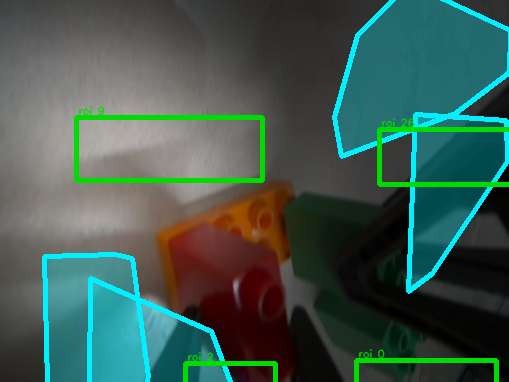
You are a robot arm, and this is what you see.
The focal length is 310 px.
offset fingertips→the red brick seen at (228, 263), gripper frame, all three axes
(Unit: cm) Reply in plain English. 1 centimeter to the left, 2 centimeters up and 0 centimeters back to reach the red brick seen at (228, 263).
